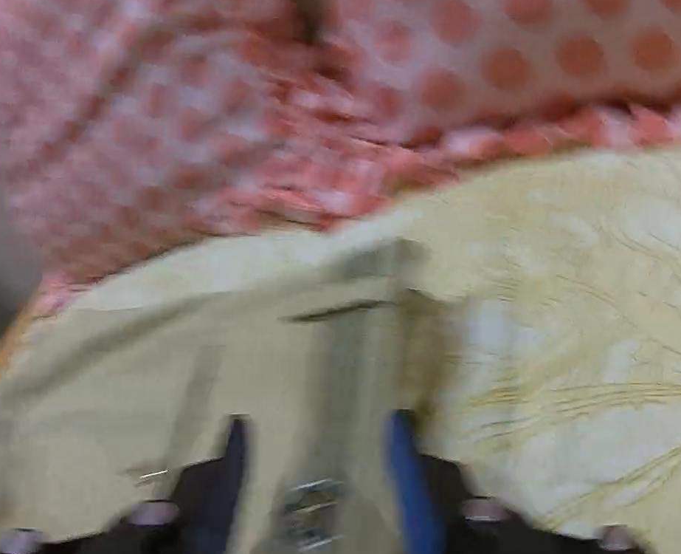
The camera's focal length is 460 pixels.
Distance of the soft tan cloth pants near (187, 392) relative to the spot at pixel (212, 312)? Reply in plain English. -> The distance from the spot at pixel (212, 312) to the soft tan cloth pants near (187, 392) is 4.6 centimeters.
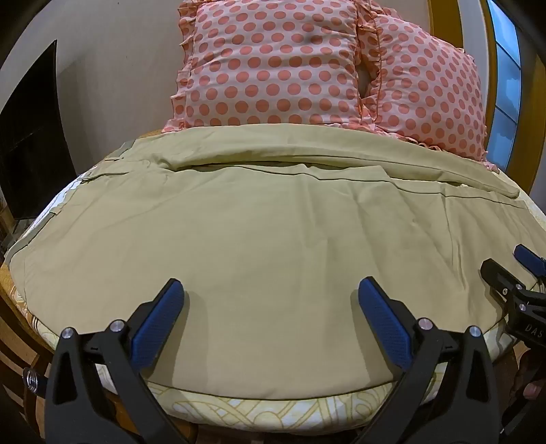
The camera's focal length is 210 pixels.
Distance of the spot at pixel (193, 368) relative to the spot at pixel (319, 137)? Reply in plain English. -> The distance from the spot at pixel (319, 137) to the spot at pixel (193, 368) is 33.2 centimeters.
